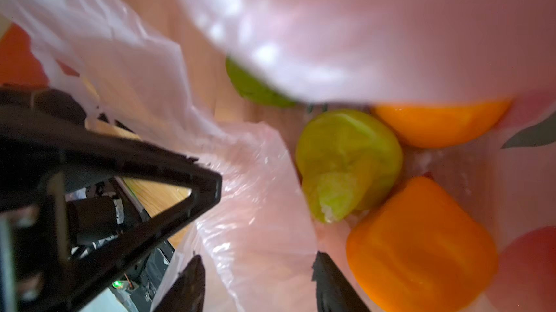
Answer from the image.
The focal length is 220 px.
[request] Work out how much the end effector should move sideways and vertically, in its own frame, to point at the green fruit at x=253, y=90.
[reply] 0.003 m left, 0.041 m up
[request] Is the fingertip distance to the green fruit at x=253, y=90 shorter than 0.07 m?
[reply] no
